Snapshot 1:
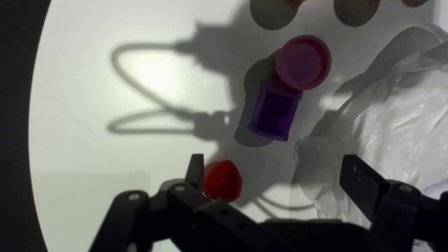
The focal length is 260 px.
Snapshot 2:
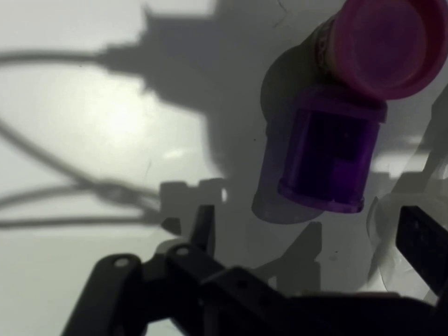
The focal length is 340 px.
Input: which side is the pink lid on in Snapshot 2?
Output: right
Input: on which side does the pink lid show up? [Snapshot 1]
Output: right
